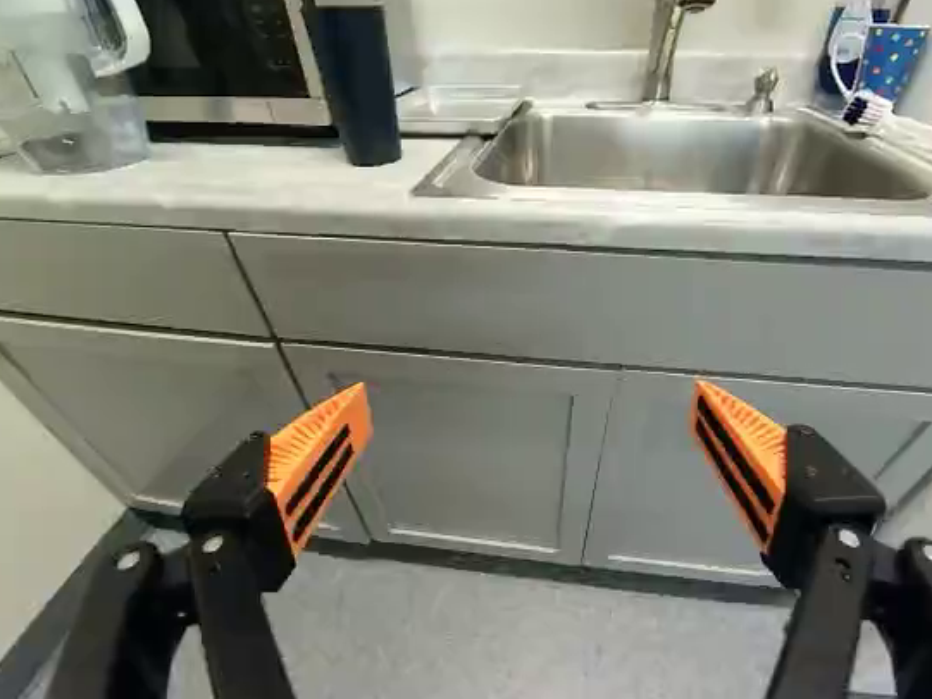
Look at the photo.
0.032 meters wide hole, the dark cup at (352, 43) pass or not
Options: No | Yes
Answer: No
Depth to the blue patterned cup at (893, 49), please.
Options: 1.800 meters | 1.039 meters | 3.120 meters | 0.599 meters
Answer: 0.599 meters
